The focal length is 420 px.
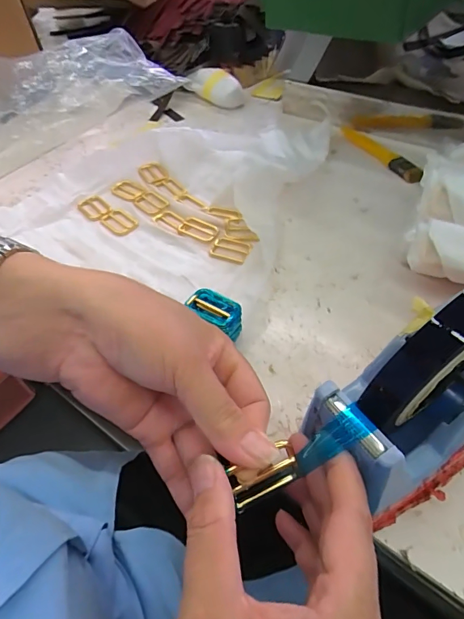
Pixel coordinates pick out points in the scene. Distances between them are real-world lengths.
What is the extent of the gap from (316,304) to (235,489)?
0.720 ft

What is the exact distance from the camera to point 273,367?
1.177 feet

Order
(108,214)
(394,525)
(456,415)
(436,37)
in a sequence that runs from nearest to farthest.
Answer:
1. (456,415)
2. (394,525)
3. (108,214)
4. (436,37)

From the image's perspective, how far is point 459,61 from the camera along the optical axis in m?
0.707

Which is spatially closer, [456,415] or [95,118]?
[456,415]

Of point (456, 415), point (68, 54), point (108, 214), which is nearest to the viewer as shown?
point (456, 415)

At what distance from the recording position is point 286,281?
418mm

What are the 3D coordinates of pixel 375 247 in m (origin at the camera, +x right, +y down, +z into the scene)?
(0.153, -0.066, 0.445)

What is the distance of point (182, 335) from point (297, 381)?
0.553ft

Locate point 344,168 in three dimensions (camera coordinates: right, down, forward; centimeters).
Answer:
(14.8, -18.6, 55.3)

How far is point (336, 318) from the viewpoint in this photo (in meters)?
0.389

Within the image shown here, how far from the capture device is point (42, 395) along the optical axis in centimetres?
120.8

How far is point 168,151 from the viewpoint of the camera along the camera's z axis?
565mm

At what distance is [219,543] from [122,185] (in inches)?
18.68

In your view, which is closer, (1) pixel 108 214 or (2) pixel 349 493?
(2) pixel 349 493

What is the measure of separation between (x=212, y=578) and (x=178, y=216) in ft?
1.299

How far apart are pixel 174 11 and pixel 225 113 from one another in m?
0.389

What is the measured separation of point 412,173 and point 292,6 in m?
0.229

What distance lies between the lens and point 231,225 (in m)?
0.478

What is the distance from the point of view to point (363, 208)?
19.25 inches

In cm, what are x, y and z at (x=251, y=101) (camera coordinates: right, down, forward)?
(3.1, -34.1, 68.8)

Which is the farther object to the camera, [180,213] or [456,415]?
[180,213]

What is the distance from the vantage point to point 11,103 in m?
0.615
